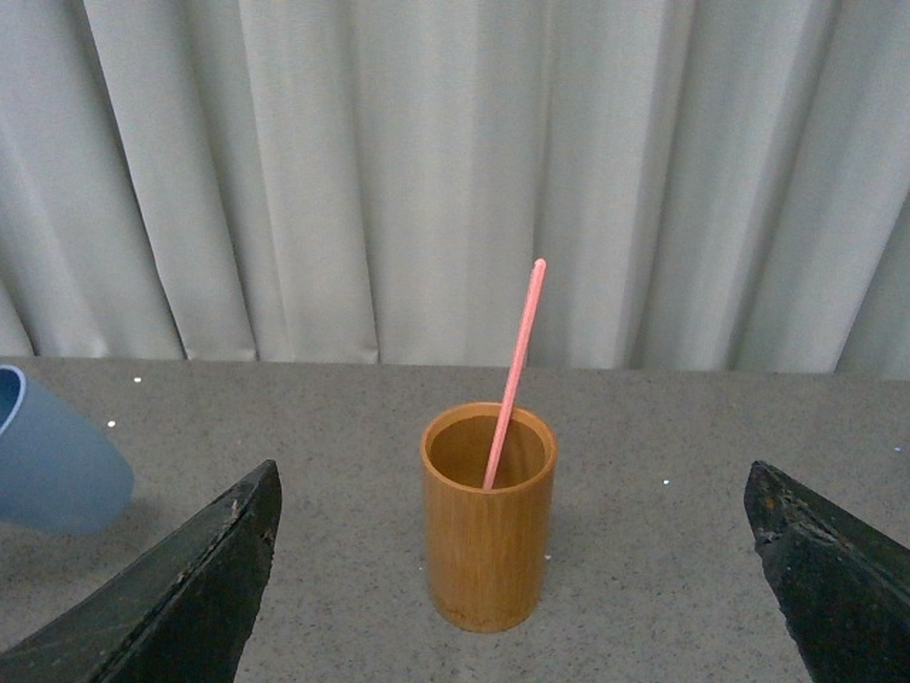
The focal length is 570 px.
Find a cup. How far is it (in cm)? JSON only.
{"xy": [485, 534], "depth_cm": 32.3}
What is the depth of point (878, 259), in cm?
57.6
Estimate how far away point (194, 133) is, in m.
0.52
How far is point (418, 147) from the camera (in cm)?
54.1
